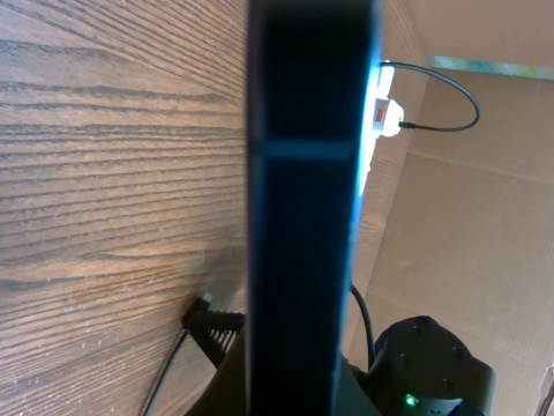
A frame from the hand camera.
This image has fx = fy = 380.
Query: How far off is point (521, 132) from whoever took this picture?
Result: About 83.6 cm
Query: How far off is point (81, 68) from whoever took this picture?
Result: About 19.2 cm
Query: How far off is point (227, 228) from whoever took this picture?
Result: About 35.2 cm
Query: How far off is point (425, 240) from whoever took this picture?
Result: About 93.6 cm
Query: How far off is point (237, 298) from whoever took this picture?
Result: About 40.7 cm
Query: How far off is point (148, 235) from whoever took this picture?
Result: About 26.7 cm
